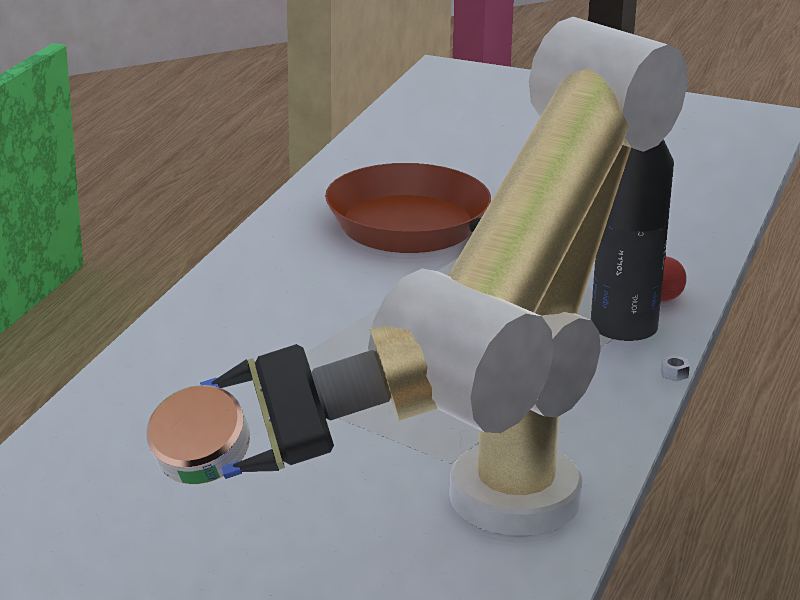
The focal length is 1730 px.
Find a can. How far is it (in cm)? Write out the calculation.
Position in the image: (197, 434)
Endpoints: (154, 457), (242, 412)
Size in the image = √((242 − 154)² + (457 − 412)²) = 99 px
True size ≈ 8.3 cm
Depth = focal length × true size ÷ size in the image = 1730 × 8.3 ÷ 99 = 145.0 cm
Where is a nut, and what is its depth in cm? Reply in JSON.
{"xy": [675, 368], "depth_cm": 212.7}
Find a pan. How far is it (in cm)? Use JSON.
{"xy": [408, 206], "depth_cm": 256.6}
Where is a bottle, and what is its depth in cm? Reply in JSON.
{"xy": [634, 249], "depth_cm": 216.0}
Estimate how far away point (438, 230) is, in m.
2.404
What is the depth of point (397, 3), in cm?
380.2
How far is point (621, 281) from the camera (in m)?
2.184
